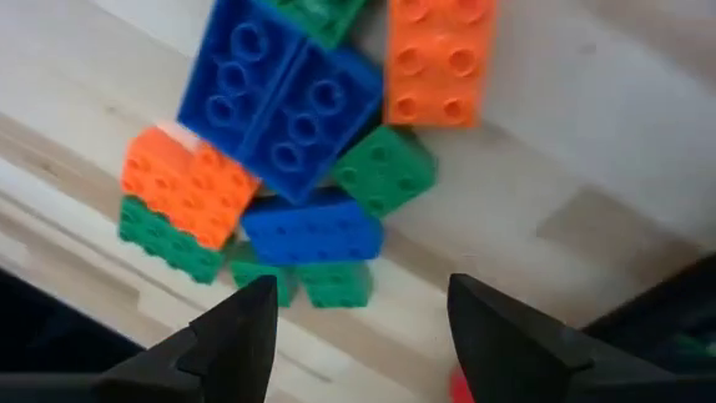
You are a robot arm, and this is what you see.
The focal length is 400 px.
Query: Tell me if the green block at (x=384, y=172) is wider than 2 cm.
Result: yes
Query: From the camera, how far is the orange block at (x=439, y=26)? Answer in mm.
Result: about 120 mm
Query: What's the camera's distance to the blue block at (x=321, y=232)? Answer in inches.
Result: about 7 in
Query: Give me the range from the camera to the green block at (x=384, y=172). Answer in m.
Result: about 0.16 m
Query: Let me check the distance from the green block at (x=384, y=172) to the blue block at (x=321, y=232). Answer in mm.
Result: about 44 mm
